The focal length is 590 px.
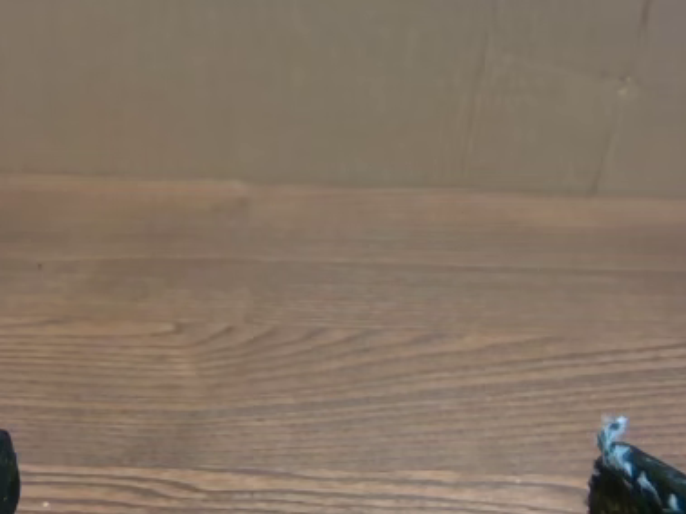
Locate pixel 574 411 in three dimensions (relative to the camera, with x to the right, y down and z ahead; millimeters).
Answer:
(135, 91, 350)

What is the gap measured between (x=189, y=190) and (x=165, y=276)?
164 millimetres

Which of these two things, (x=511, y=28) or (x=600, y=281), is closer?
(x=600, y=281)

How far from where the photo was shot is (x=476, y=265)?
491 mm

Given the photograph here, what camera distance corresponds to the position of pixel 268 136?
0.597 meters

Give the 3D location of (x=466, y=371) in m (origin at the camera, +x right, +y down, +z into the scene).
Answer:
(0.077, 0.072, 0.374)

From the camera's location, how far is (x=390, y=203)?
1.934 feet

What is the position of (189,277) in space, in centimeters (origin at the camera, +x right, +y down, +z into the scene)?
(-11.8, 1.6, 44.6)

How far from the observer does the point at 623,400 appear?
361 millimetres

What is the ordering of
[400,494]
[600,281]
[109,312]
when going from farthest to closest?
[600,281] → [109,312] → [400,494]

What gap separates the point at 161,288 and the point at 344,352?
0.488 feet

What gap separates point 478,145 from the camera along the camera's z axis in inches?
24.15

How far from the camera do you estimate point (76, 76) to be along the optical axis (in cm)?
55.8

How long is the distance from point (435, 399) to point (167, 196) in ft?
1.142

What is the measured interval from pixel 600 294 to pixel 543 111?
221mm

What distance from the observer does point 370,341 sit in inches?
15.52

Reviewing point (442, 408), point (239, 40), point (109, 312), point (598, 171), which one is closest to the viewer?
point (442, 408)

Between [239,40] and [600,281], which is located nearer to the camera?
[600,281]

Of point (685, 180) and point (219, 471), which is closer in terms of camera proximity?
point (219, 471)

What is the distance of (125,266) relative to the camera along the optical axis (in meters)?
0.453

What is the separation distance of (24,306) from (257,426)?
20.1 cm

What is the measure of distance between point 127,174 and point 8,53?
0.514 feet

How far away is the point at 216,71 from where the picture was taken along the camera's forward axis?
1.846ft
